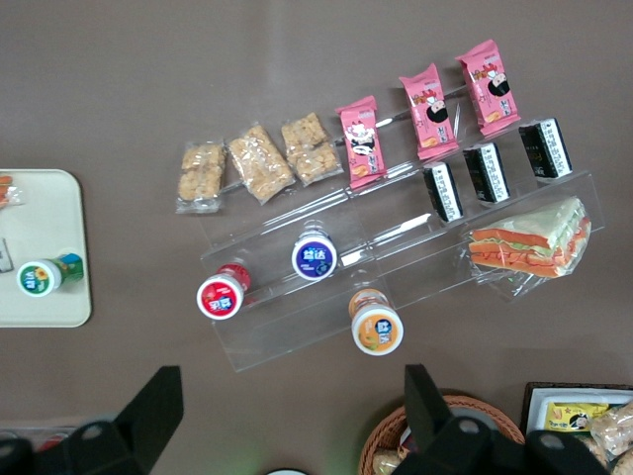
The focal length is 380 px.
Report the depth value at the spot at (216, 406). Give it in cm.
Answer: Roughly 68.0 centimetres
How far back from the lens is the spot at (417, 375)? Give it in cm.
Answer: Roughly 12.4 centimetres
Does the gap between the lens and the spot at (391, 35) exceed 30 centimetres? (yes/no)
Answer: Yes
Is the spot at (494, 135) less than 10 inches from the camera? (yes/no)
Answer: No
